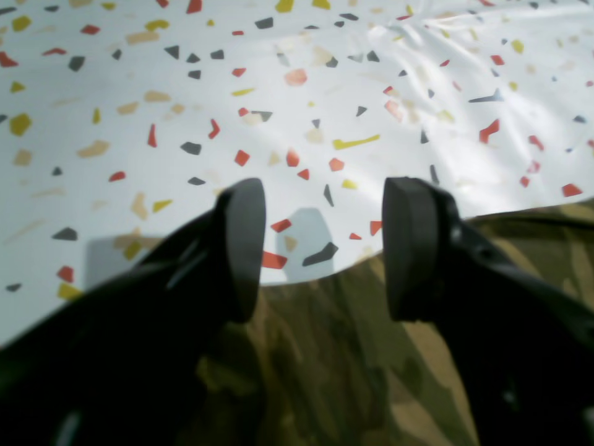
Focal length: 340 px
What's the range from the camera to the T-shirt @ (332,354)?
15.1 cm

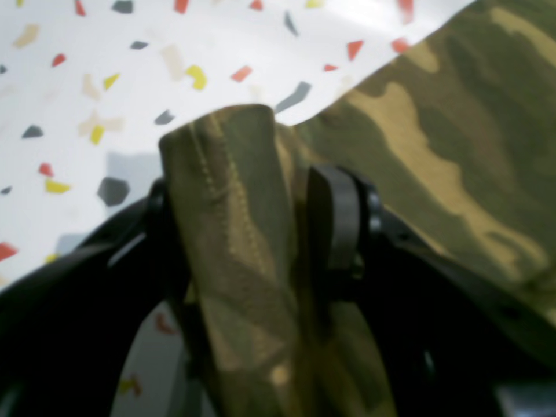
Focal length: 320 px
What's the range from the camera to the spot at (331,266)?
8.7 cm

